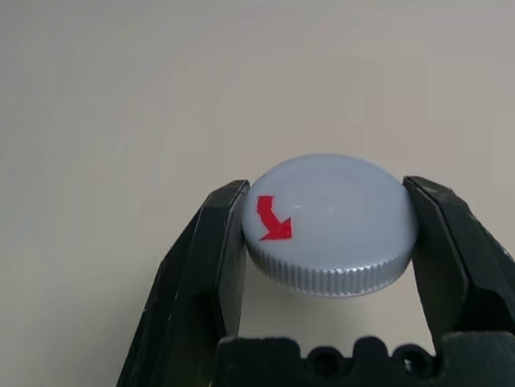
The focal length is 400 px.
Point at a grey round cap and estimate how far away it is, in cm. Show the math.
Pixel: (329, 222)
Edge pixels: (242, 225), (416, 225)
Span in the image = 416 − 242 = 174 px
Actual span ≈ 4.8 cm
Distance = focal length × actual span / span in the image = 400 × 4.8 / 174 = 11.0 cm
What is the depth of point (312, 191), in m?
0.114
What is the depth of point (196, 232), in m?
0.093
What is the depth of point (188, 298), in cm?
7.7
